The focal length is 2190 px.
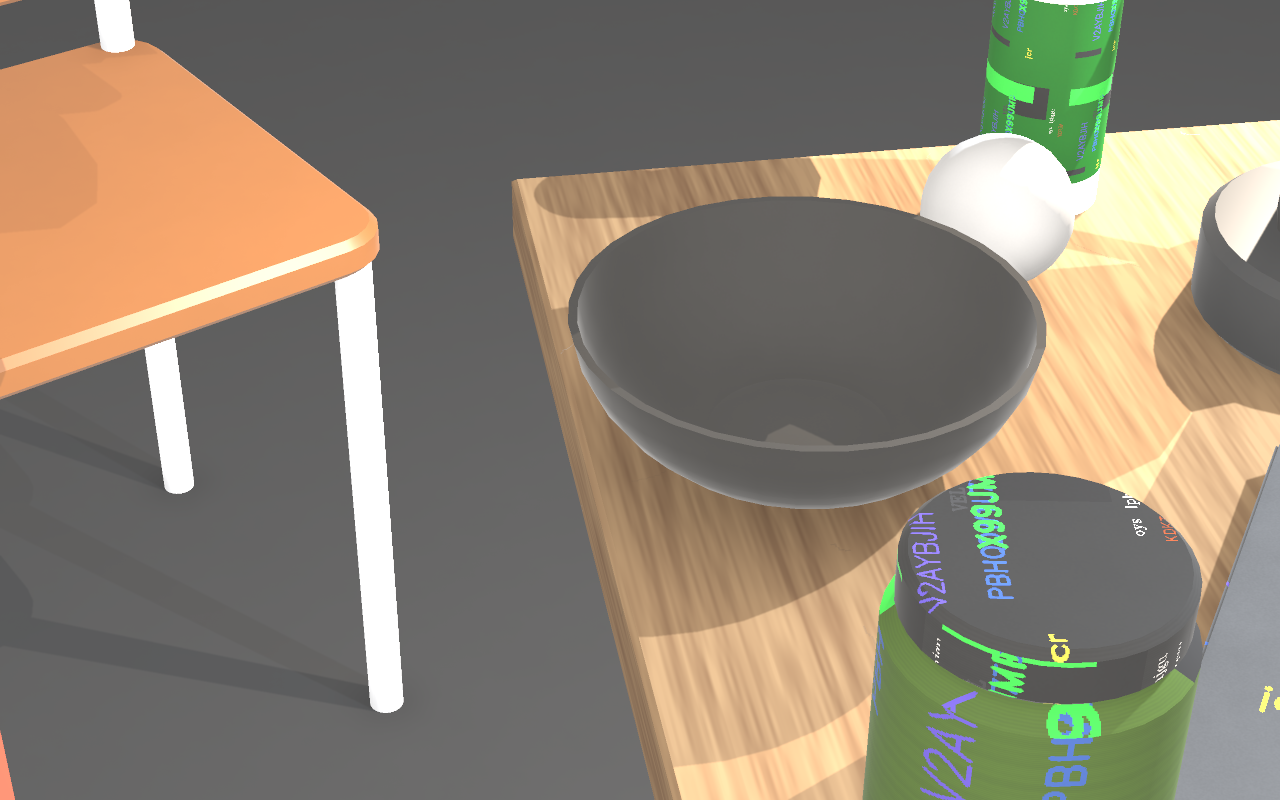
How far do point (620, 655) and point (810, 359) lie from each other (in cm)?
14.3

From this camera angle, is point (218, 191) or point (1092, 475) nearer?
point (1092, 475)

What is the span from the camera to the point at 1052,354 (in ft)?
2.562

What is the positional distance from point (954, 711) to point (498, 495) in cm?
164.6

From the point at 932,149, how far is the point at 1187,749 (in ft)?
1.218

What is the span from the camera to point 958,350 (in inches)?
29.36

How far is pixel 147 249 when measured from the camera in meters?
1.561

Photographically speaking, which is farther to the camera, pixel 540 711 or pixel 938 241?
pixel 540 711

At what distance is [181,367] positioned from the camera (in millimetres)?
2266

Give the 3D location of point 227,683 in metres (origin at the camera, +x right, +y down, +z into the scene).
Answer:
(-0.352, 0.242, 1.866)

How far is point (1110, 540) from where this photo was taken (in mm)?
470

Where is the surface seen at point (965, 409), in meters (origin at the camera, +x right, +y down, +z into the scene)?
(0.108, 0.003, 0.726)

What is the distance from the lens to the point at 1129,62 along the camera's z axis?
2.878 meters

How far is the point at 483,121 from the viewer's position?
8.947 feet

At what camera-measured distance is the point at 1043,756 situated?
1.480 feet

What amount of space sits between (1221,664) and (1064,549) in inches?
7.13

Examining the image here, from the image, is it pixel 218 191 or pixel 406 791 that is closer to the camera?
pixel 218 191
